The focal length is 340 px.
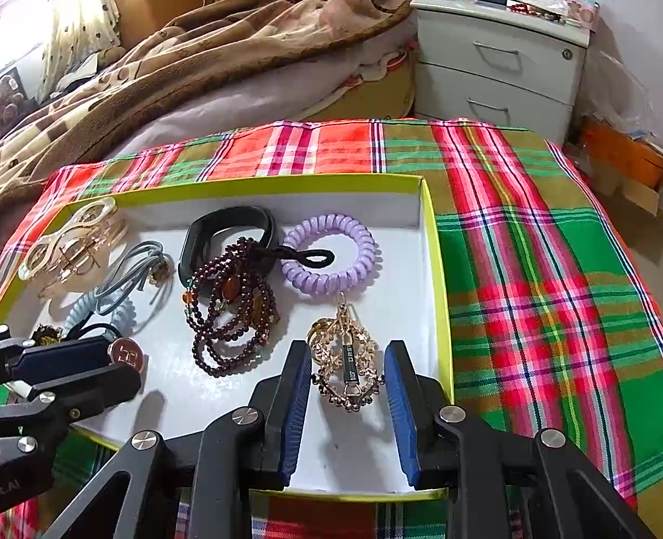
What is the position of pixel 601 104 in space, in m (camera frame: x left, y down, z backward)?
(-0.736, -0.457, -0.616)

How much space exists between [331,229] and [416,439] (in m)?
0.138

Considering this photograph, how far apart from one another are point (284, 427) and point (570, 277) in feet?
0.545

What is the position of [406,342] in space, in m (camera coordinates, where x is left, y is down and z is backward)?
(-0.033, 0.032, -0.145)

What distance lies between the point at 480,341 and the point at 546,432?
8.0 centimetres

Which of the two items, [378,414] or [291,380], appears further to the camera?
[378,414]

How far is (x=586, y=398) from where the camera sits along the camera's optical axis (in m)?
0.111

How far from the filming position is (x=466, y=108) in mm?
684

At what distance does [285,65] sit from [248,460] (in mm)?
590

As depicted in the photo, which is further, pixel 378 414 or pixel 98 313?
pixel 98 313

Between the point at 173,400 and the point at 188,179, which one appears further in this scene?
the point at 188,179

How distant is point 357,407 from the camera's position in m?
0.125

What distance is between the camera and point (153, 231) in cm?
21.4

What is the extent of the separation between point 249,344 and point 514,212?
171 millimetres

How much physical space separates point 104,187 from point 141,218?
0.117 m

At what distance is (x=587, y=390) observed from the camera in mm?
114

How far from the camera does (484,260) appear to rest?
169 millimetres

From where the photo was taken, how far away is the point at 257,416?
3.08 inches

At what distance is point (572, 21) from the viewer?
1.503 feet

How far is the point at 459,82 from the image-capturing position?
2.138 ft

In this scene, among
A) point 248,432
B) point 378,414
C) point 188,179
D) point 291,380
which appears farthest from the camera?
point 188,179

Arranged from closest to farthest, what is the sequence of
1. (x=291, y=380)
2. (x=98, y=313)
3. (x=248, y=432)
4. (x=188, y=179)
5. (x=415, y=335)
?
(x=248, y=432)
(x=291, y=380)
(x=415, y=335)
(x=98, y=313)
(x=188, y=179)

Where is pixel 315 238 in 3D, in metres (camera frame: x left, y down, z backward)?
(0.009, -0.018, -0.190)
